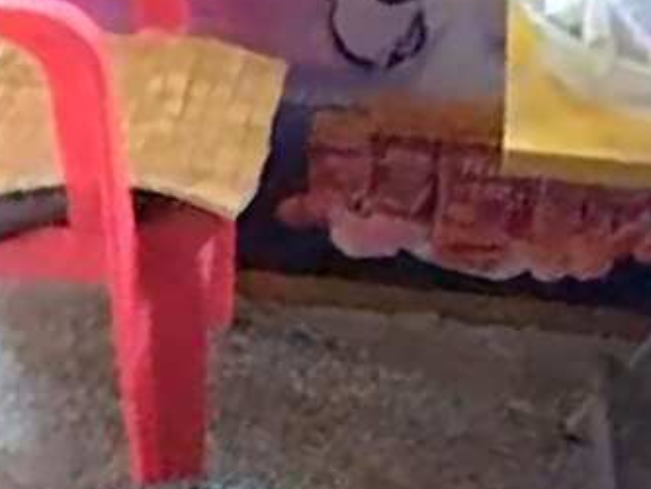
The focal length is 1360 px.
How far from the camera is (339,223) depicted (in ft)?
4.75

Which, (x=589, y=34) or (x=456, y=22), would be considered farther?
(x=456, y=22)

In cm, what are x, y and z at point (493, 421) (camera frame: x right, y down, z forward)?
(16.1, 16.9, 129.7)

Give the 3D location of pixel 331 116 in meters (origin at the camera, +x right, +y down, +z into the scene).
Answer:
(0.006, -0.131, 1.426)

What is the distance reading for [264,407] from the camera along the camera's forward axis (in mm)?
1394

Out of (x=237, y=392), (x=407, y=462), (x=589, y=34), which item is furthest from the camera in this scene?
(x=237, y=392)

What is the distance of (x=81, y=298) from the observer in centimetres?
152.5

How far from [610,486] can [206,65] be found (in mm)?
538

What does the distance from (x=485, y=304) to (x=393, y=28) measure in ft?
1.08

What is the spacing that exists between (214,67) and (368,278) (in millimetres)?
360

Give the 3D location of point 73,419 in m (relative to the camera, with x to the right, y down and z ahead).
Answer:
(-0.250, 0.174, 1.352)

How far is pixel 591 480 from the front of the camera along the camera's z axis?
1.26 m

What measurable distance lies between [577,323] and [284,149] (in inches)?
14.39

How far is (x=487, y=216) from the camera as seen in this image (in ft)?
4.71

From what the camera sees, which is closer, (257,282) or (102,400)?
(102,400)

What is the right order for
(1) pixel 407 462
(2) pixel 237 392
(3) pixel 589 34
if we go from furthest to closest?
(2) pixel 237 392
(1) pixel 407 462
(3) pixel 589 34

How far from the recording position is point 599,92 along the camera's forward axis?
0.74 metres

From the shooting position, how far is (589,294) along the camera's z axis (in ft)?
4.72

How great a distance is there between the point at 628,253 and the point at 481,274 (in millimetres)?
165

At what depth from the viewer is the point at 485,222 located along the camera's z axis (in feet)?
4.72

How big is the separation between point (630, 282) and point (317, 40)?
40.6 centimetres

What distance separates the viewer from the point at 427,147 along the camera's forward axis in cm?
138.5
